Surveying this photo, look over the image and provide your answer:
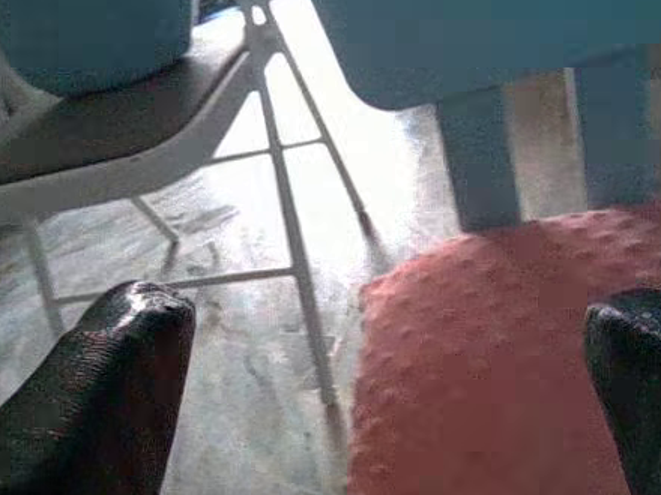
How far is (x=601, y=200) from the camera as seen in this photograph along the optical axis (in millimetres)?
414

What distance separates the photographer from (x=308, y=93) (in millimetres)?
931

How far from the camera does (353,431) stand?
1.212ft

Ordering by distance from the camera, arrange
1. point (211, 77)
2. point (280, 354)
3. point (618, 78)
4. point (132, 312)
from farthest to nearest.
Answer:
point (280, 354), point (211, 77), point (618, 78), point (132, 312)

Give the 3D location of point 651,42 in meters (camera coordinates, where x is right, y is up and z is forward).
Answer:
(0.190, 0.121, 0.362)

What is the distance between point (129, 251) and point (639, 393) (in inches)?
48.63

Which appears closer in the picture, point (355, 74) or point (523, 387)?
point (523, 387)

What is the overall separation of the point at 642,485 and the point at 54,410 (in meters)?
0.076

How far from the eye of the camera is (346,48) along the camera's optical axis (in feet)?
1.262

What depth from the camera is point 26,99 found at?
861 millimetres

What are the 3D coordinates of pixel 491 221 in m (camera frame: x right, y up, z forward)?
(0.115, 0.018, 0.432)

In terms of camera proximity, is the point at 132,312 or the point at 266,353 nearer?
the point at 132,312

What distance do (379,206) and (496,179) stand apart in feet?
2.204

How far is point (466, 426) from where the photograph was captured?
12.64 inches

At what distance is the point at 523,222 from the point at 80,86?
0.626m

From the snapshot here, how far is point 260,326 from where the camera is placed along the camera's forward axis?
3.135ft

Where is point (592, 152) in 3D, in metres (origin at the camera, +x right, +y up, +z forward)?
(0.174, 0.063, 0.403)

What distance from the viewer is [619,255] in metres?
0.351

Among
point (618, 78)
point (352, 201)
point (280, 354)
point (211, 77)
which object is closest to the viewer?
point (618, 78)

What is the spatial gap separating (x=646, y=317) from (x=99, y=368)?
73 mm

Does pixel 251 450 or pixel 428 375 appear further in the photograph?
pixel 251 450

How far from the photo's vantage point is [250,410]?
85.0cm

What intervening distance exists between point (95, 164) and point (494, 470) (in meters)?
0.484
